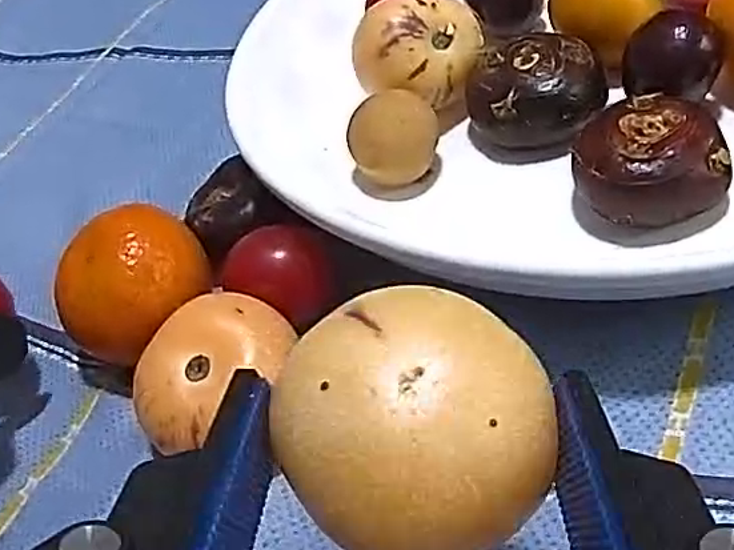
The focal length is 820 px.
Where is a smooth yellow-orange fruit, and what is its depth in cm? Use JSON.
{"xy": [412, 416], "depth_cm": 10.5}
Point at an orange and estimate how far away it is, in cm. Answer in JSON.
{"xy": [131, 265], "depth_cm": 20.6}
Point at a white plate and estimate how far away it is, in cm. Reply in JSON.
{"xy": [309, 19], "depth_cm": 30.4}
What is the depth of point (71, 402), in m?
0.219
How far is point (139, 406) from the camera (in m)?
0.184
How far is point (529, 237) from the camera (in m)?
0.215
